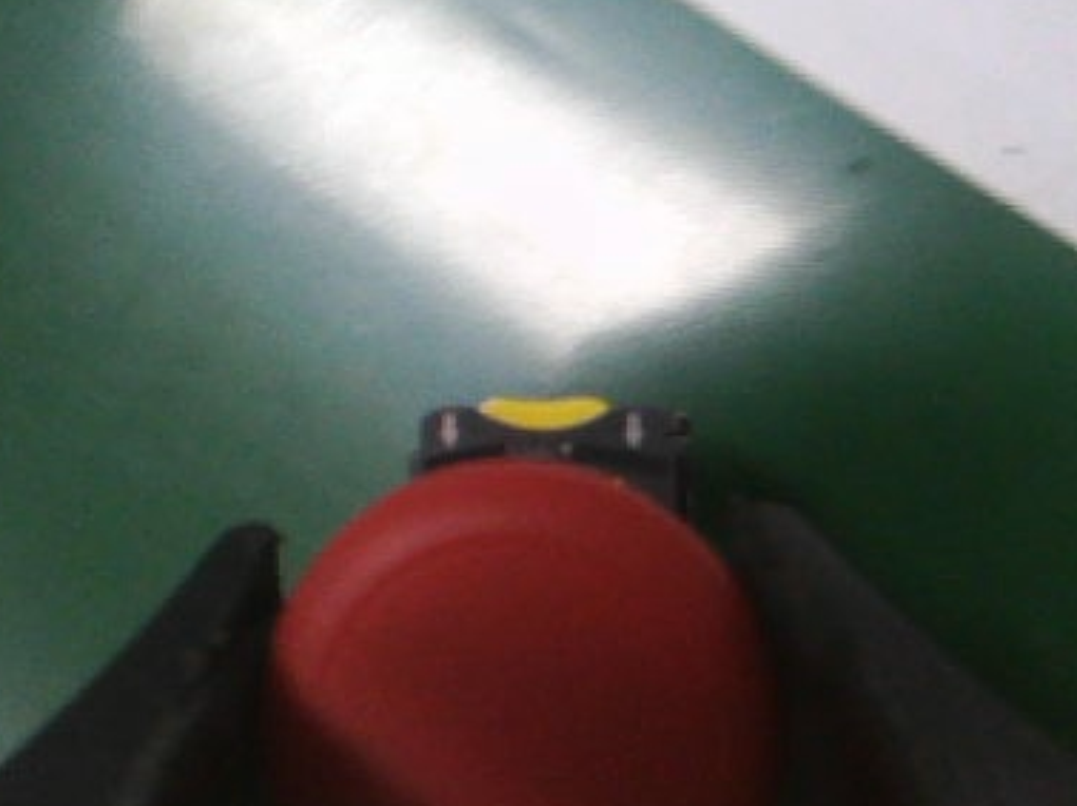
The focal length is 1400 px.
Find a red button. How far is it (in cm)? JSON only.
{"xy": [519, 719], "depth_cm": 9.5}
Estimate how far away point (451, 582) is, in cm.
9.9
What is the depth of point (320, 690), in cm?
8.8
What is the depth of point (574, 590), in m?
0.10
